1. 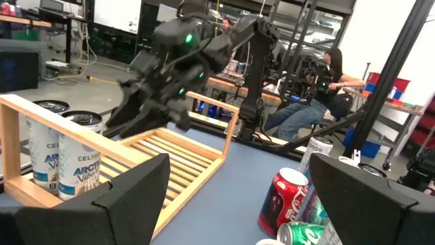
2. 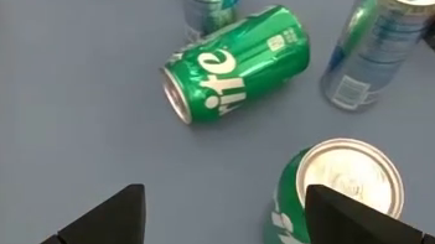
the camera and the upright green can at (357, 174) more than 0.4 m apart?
no

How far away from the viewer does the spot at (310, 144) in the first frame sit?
Somewhere near 0.54 m.

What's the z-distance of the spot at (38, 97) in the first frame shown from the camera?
Roughly 2.50 m.

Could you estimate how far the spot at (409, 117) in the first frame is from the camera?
Somewhere near 2.89 m.

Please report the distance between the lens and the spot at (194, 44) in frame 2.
Maybe 0.33 m.

